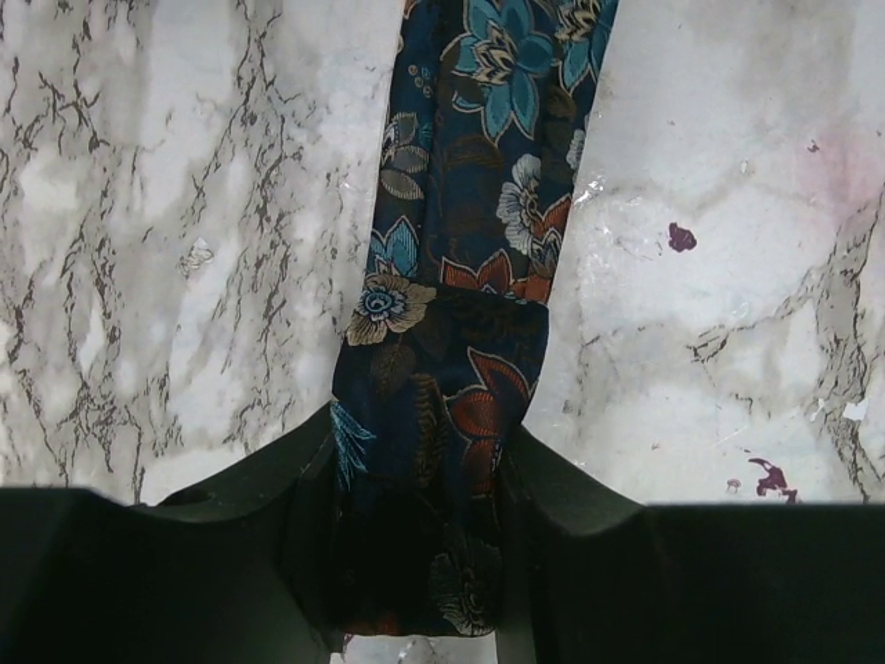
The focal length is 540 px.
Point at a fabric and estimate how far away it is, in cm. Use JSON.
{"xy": [495, 76], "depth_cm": 14.4}
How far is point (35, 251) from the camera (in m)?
0.152
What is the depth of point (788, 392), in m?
0.163
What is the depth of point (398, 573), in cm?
10.3
